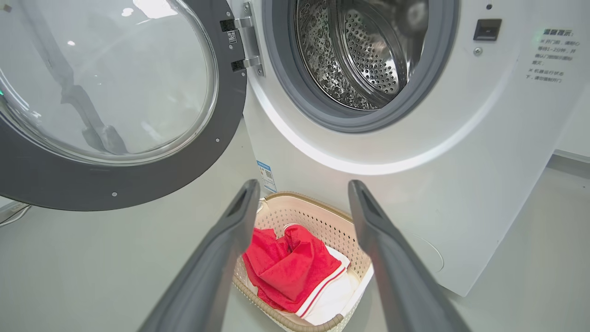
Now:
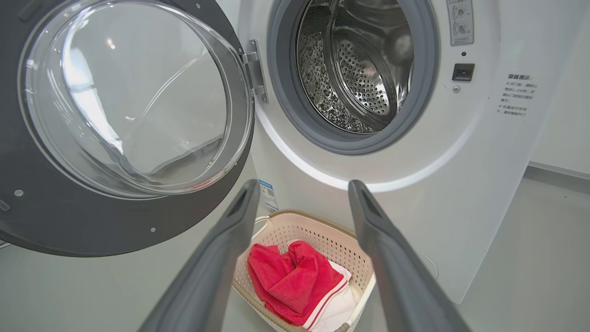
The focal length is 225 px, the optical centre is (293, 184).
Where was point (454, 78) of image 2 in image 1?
[476, 38]
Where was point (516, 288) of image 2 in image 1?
[527, 282]
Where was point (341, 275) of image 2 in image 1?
[339, 262]
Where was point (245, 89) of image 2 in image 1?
[239, 58]
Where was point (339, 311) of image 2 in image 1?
[335, 299]
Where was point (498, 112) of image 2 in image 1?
[528, 77]
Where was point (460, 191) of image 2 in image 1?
[475, 173]
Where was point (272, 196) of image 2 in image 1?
[270, 178]
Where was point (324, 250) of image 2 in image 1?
[322, 235]
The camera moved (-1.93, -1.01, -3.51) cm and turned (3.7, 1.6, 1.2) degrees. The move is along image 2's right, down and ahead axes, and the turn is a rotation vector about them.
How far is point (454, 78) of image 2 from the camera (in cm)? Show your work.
In image 1: (476, 38)
Lens distortion: too large to triangulate
Depth by eye ≈ 28.2 cm
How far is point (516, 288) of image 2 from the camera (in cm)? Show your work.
In image 1: (527, 282)
Lens distortion: too large to triangulate
Depth by eye ≈ 46.4 cm
